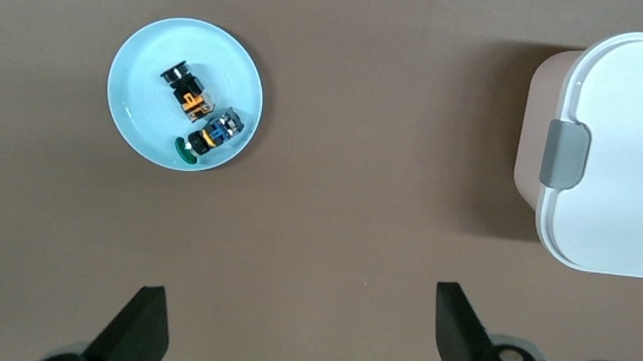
**Question:** Distance of the plate @ (144,103) from the lens, in cm? Answer in JSON.
**Answer:** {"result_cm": 56.4}

**Question:** the plate @ (144,103), width
Report lengths in cm. Answer in JSON.
**Answer:** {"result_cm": 18.9}

**Question:** The orange switch @ (189,87) — depth, in cm? Answer in JSON.
**Answer:** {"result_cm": 52.4}

